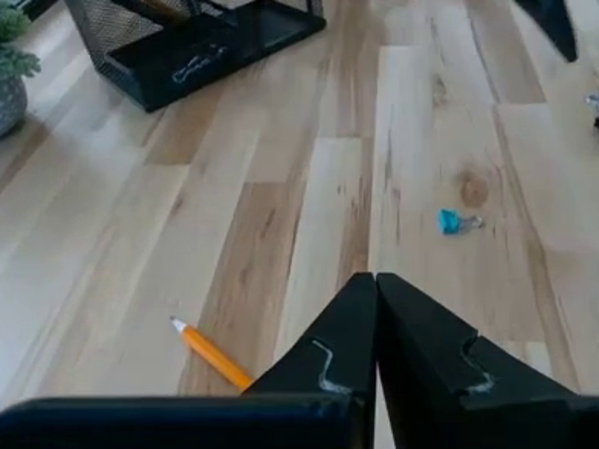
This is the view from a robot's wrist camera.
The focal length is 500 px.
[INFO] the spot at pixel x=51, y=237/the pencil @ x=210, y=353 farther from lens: the spot at pixel x=51, y=237
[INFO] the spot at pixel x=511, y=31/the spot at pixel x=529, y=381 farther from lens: the spot at pixel x=511, y=31
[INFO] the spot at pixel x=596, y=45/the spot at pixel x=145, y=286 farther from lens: the spot at pixel x=596, y=45
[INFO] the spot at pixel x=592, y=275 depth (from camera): 254 mm
